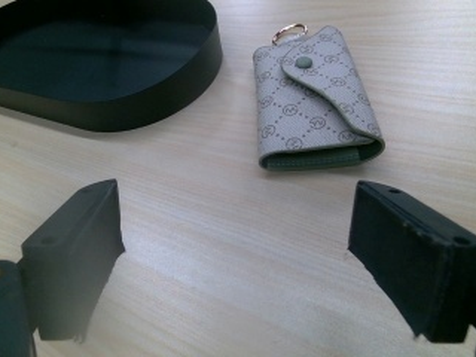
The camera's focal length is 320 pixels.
<question>the pouch seen at (311, 97), width
I need it in cm. Answer in JSON.</question>
<answer>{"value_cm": 6.0}</answer>
<question>What is the depth value of the pouch seen at (311, 97)? I need it in cm. Answer in JSON.</question>
<answer>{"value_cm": 18.7}</answer>
